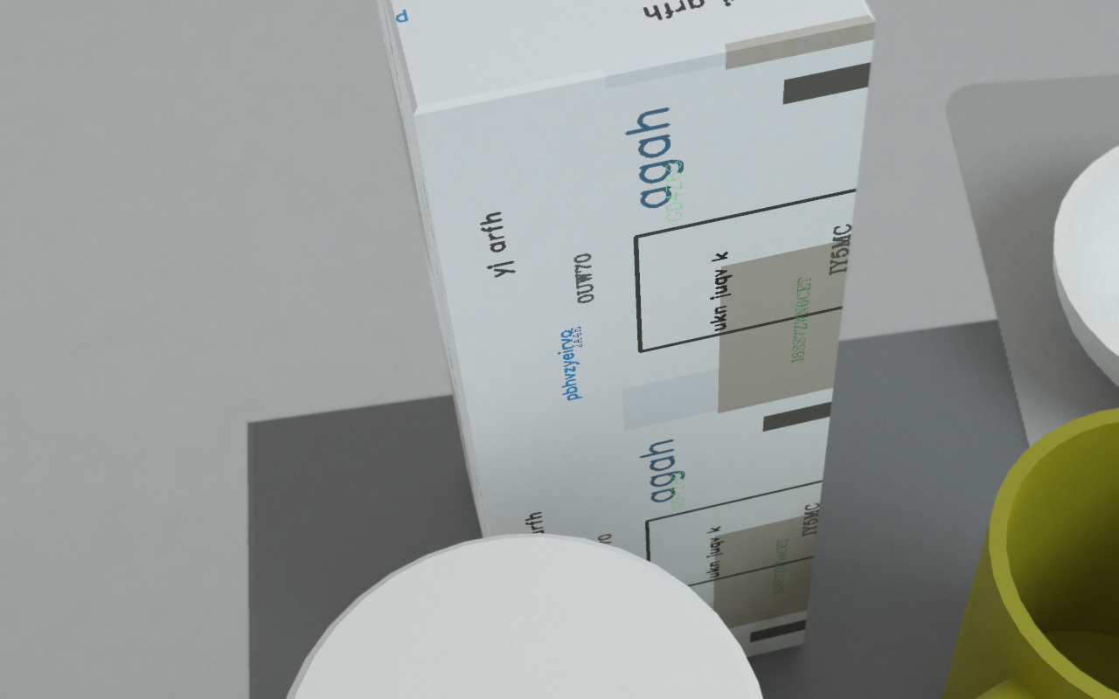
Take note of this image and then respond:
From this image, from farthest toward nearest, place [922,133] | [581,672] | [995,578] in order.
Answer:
[922,133], [995,578], [581,672]

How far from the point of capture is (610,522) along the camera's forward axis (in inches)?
12.30

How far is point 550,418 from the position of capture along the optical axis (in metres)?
0.282

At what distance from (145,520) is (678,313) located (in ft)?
4.370

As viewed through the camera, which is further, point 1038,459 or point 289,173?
point 289,173

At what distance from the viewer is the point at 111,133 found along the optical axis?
185.0cm

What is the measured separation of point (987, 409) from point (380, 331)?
1271 millimetres

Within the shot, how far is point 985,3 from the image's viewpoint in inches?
74.45

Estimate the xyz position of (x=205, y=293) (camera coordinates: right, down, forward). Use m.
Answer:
(-0.368, -0.059, 1.693)

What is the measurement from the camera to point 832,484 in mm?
398

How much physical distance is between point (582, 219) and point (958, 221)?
1.505 metres

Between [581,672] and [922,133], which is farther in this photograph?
[922,133]

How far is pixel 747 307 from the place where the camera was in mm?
270

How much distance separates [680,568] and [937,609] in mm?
77

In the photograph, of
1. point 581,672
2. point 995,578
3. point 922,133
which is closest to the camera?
point 581,672

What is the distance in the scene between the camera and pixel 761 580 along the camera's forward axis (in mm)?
344

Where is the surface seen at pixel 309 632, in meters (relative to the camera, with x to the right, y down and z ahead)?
(-0.058, 0.066, 0.382)

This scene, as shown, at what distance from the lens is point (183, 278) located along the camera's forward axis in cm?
170.8

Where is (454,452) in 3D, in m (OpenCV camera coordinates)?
(-0.027, 0.026, 0.411)

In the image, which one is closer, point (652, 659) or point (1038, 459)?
point (652, 659)

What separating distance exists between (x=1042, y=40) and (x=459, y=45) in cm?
174.0

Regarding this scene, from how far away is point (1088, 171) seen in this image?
0.410 metres
